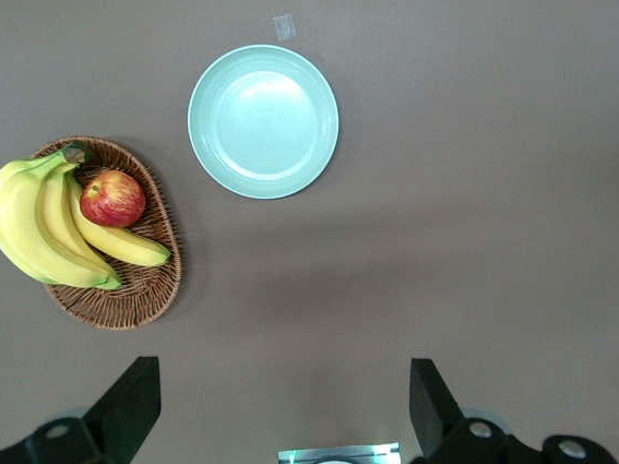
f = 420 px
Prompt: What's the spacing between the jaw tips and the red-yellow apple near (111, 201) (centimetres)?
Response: ~44 centimetres.

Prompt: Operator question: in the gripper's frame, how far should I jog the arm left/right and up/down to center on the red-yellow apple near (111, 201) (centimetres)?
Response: Left 24 centimetres, up 4 centimetres.

